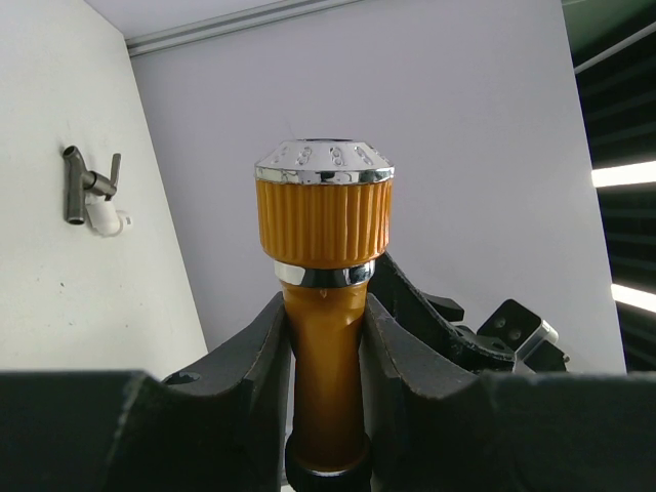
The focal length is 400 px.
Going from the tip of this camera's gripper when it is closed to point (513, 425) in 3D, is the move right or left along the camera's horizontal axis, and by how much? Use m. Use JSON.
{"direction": "right", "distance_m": 0.016}

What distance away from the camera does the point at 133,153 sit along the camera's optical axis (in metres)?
0.73

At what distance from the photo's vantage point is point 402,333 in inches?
4.04

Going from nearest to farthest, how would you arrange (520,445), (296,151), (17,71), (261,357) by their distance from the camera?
(520,445), (261,357), (296,151), (17,71)

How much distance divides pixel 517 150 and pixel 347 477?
0.91 metres

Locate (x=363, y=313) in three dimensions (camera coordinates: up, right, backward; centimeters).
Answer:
(-1.8, 1.0, -12.0)

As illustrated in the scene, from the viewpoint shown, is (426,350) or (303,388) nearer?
(426,350)

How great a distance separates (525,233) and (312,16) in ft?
2.17

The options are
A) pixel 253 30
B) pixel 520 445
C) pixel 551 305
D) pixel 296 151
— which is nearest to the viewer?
pixel 520 445

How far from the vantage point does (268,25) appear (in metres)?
0.85

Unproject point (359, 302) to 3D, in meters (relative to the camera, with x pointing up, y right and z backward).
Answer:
(-0.015, 0.009, -0.121)

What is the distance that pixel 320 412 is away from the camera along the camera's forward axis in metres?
0.12

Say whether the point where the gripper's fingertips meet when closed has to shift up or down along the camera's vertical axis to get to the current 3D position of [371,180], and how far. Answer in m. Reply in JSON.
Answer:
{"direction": "up", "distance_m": 0.036}

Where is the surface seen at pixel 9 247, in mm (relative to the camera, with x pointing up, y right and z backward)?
(5, -319, -396)

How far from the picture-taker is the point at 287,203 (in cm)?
10.8

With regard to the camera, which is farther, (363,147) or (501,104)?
(501,104)

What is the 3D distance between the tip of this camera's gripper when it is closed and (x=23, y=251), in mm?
411

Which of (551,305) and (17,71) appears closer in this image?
(17,71)

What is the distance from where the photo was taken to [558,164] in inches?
34.55

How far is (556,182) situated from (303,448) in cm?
93.8

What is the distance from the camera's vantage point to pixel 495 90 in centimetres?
86.3

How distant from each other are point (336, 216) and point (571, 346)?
100.6cm

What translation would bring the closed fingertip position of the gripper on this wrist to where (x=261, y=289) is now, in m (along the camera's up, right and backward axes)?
(-0.066, -0.153, -0.759)

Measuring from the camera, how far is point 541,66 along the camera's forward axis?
2.818 feet

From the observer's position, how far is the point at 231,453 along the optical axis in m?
0.06

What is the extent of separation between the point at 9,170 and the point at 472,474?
0.53 m

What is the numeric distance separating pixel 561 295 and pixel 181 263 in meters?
0.84
